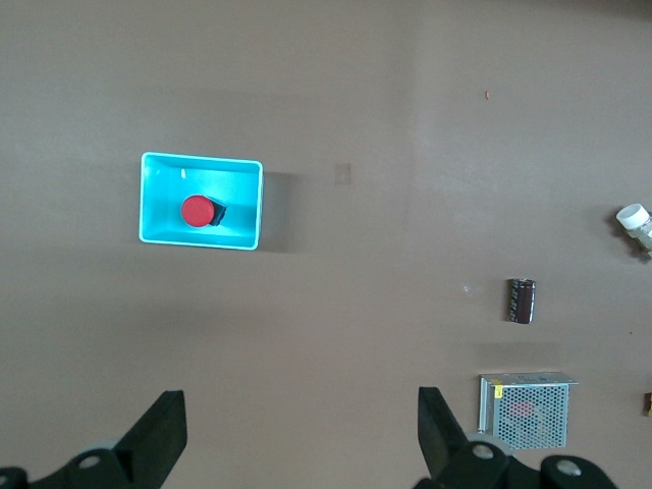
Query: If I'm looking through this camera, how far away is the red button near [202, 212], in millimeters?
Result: 469 mm
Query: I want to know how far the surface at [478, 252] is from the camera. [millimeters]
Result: 571 mm
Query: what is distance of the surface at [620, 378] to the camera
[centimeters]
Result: 60.3 cm
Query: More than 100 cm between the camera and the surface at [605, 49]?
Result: no
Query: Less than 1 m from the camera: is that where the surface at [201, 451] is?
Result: yes
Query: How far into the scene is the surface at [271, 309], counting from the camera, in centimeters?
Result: 56.6 cm
